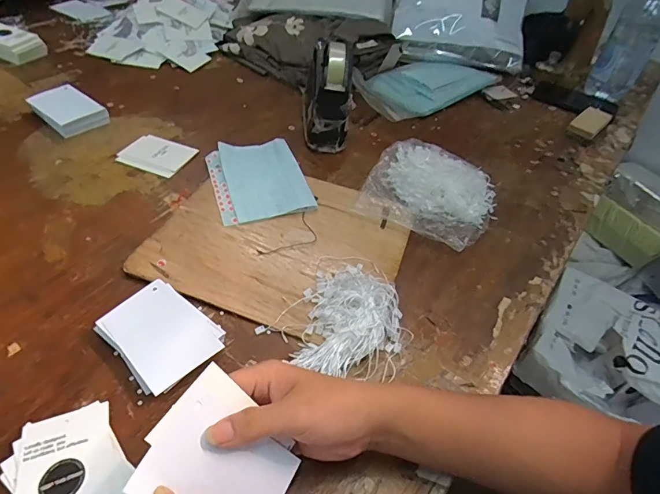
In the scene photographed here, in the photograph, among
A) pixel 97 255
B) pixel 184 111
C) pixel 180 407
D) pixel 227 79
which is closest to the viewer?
pixel 180 407

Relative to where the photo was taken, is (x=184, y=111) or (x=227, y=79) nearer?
(x=184, y=111)

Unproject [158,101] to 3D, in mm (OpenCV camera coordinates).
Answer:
(-296, -251, 706)

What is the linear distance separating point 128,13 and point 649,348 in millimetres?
1188

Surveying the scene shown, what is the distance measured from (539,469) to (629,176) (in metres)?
1.01

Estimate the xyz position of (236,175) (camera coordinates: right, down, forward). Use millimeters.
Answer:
(-132, -101, 575)

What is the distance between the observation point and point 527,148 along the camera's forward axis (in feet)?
2.33

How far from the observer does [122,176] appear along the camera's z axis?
0.57 meters

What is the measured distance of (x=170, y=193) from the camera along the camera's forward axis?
1.802ft

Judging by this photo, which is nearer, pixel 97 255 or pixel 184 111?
pixel 97 255

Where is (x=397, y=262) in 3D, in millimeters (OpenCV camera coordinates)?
(82, 19, 493)

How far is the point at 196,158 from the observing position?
60.4cm

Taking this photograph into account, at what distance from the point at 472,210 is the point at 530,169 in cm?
18.5

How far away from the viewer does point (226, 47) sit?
0.85 m

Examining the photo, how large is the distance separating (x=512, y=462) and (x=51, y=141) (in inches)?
27.55

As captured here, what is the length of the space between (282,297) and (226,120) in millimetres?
373

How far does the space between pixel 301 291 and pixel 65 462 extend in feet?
0.81

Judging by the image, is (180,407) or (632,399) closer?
(180,407)

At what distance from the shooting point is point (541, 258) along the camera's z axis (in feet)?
1.73

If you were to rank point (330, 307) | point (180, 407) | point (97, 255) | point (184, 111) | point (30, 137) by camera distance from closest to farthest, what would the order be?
point (180, 407) < point (330, 307) < point (97, 255) < point (30, 137) < point (184, 111)

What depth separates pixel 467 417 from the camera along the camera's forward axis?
31.5 centimetres

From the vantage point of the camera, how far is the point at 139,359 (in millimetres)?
368

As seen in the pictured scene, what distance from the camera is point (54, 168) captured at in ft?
1.85
